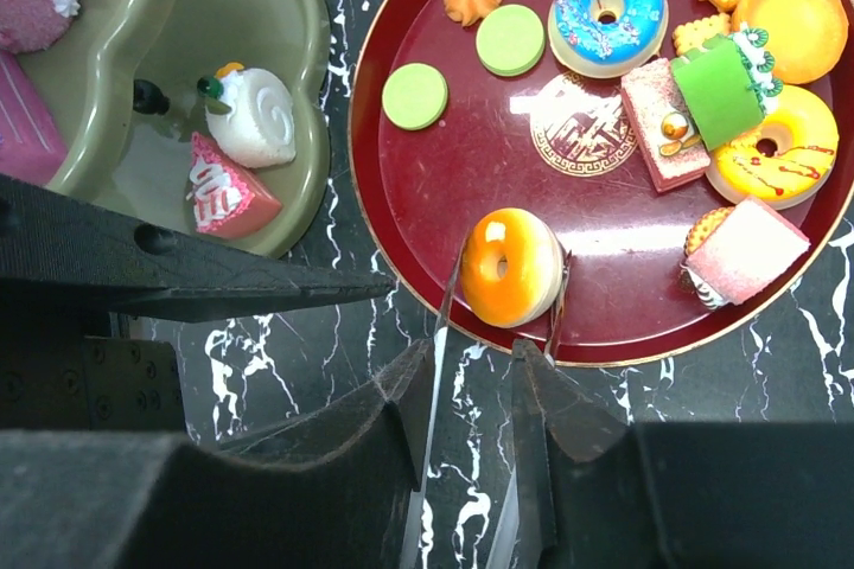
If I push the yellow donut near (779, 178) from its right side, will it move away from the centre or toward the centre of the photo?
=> Toward the centre.
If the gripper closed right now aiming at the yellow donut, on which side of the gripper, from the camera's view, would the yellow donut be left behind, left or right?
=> Right.
